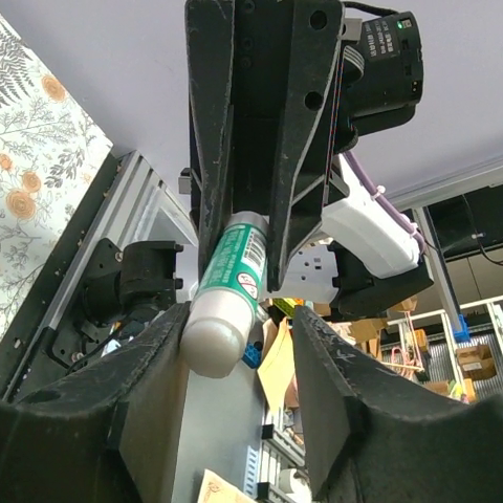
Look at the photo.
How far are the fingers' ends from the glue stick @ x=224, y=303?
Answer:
0.021 m.
